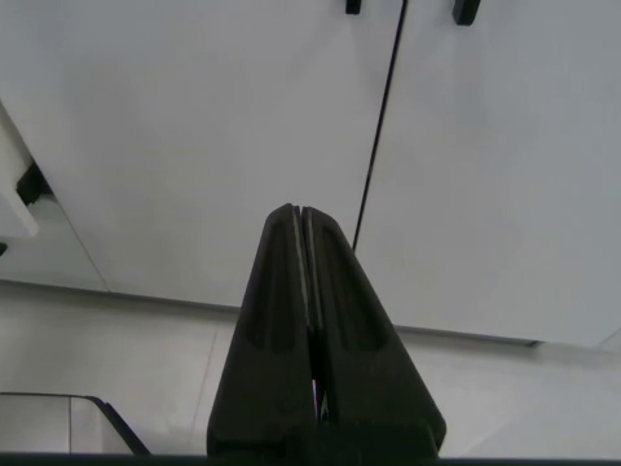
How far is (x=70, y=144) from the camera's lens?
0.44 metres

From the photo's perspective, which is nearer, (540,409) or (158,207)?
(158,207)

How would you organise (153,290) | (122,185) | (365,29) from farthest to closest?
(153,290), (122,185), (365,29)

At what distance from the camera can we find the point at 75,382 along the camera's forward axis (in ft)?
2.27

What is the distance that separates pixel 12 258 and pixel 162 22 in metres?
0.52

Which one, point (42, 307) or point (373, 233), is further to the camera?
point (42, 307)

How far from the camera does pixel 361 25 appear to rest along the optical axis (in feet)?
1.09

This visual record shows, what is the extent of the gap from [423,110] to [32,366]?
29.81 inches

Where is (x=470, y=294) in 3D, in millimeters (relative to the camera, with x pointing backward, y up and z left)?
(-628, -89, -226)

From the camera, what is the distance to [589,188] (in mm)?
456

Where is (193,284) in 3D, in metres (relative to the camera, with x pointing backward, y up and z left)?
(-0.654, -0.082, 0.188)

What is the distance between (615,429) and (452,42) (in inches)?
28.33

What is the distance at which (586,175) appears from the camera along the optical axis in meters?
0.44

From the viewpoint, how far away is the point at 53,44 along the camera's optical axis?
34.6 cm

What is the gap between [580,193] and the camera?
46.2 centimetres

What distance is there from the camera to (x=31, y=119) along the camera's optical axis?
413mm

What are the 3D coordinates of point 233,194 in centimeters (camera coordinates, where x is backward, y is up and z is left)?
(-48.8, 4.4, 9.2)

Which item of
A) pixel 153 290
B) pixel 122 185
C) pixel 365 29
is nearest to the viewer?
pixel 365 29

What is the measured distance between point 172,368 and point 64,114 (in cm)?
47.9

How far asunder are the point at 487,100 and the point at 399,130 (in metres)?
0.08

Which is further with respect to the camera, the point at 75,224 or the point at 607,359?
the point at 607,359

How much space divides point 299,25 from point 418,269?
0.37 meters

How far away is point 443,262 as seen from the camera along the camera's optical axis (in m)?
0.57
